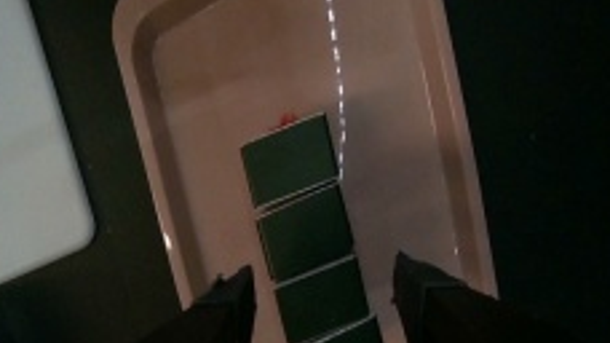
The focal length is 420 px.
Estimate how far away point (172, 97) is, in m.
0.201
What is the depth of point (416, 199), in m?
0.208
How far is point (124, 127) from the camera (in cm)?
20.2
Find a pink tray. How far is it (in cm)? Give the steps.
Position in the image: (191, 54)
Endpoints: (167, 243), (471, 167)
Apparent size = √((471 - 167)² + (243 - 167)²) = 313 px
Physical size ≈ 14.7 cm
Distance = focal length × physical size / apparent size = 420 × 14.7 / 313 = 19.7 cm
